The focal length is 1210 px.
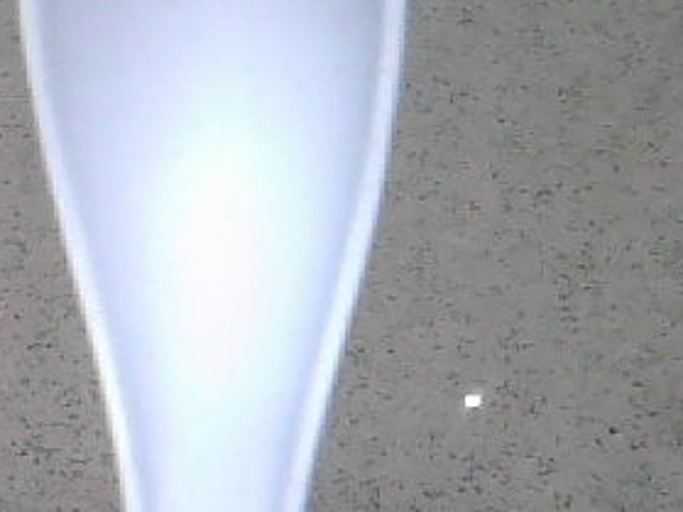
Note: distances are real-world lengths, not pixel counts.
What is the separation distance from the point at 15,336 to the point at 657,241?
0.256 metres

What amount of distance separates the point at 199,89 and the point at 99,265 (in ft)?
0.062

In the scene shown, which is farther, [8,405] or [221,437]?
[8,405]

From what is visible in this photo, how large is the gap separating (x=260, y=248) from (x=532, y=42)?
49.5 cm

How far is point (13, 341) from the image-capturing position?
0.433 metres

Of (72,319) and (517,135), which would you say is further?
(517,135)

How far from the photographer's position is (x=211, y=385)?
0.107 m

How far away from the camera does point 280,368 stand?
108 mm

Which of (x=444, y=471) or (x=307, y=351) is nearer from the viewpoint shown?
(x=307, y=351)

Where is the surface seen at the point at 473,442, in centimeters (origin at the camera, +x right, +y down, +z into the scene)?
(4.5, 6.5, 42.7)

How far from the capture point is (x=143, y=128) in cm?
10.6

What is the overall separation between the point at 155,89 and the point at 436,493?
32.4cm

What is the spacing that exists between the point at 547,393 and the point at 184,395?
0.352 m

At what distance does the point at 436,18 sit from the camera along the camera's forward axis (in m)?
0.591

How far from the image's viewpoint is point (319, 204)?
107mm

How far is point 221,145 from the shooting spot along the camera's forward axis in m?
0.110

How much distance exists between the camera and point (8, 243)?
1.526 ft

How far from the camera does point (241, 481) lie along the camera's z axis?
10.3cm

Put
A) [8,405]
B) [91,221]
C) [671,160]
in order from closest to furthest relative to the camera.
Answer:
[91,221], [8,405], [671,160]

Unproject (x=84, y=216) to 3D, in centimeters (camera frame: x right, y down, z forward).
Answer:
(-2.2, -0.3, 10.2)

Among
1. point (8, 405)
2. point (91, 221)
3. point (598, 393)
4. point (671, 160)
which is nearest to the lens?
point (91, 221)

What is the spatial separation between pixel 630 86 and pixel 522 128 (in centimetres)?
6.0

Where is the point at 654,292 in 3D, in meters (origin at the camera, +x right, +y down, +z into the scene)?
(0.119, 0.015, 0.484)
